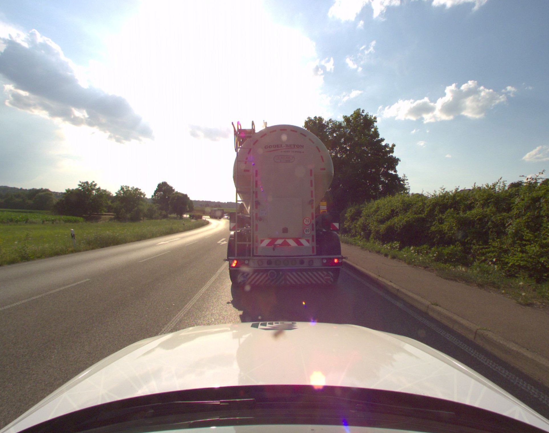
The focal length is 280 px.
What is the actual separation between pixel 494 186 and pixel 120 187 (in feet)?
269

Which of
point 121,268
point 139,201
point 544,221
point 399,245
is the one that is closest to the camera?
point 544,221

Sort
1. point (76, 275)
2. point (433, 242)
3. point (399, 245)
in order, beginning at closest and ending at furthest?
point (76, 275) < point (433, 242) < point (399, 245)

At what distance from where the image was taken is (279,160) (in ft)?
20.6

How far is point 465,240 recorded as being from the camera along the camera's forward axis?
7.70 m

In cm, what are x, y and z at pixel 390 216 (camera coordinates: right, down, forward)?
(536, 0, 1300)

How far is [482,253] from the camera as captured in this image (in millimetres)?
7060

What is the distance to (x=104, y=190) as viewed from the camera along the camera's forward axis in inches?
2880

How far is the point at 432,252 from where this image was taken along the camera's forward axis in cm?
820

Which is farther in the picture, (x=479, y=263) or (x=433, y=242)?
(x=433, y=242)

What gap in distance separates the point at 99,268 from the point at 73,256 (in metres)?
4.14

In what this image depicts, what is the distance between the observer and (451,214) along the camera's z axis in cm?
797

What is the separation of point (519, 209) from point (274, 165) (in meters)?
5.64

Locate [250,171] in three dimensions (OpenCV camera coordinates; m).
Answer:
(-0.58, -1.03, 6.40)

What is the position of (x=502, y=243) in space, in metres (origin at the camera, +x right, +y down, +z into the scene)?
(5.24, 0.62, 6.50)

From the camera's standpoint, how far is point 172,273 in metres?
7.74

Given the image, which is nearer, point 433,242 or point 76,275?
point 76,275

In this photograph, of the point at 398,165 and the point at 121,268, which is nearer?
the point at 121,268

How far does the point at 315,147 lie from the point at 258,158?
4.55ft

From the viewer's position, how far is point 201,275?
7.45 m

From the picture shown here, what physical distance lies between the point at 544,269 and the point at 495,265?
834mm

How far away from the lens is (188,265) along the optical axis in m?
8.99

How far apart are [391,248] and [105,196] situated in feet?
268
